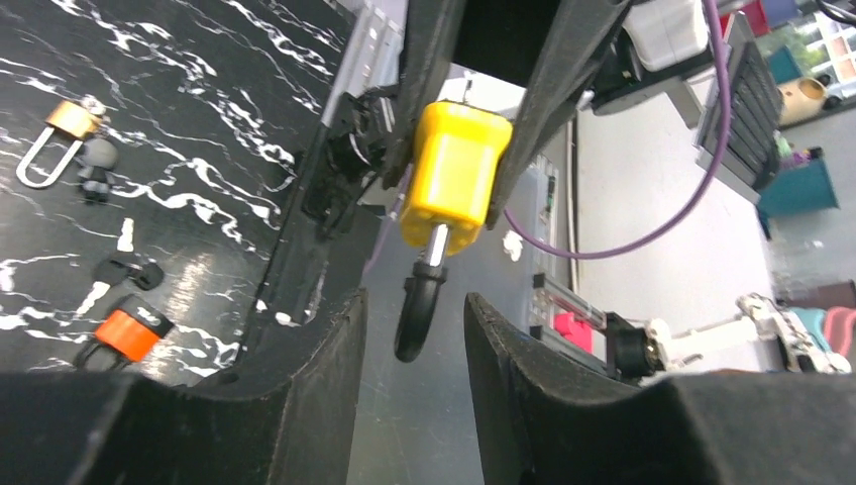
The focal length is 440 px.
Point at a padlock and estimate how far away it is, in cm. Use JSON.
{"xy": [76, 118], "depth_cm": 37.3}
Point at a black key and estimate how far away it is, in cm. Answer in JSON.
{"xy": [149, 277], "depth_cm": 39.5}
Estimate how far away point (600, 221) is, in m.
2.646
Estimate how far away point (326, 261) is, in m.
0.536
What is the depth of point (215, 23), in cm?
50.1
